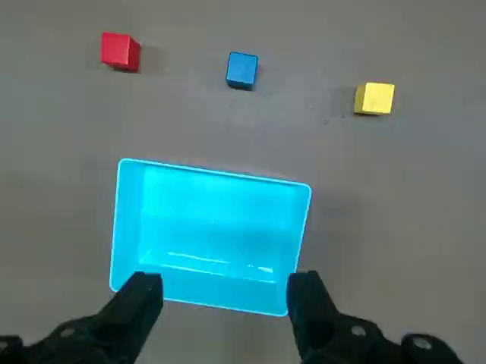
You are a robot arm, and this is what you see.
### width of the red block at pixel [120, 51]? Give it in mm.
64

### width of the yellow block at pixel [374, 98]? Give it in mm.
64

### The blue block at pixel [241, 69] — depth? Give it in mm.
497

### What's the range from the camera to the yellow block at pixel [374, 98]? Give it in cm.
50.2

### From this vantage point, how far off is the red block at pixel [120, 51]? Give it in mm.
501

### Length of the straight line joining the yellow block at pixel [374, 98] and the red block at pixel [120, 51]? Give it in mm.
445

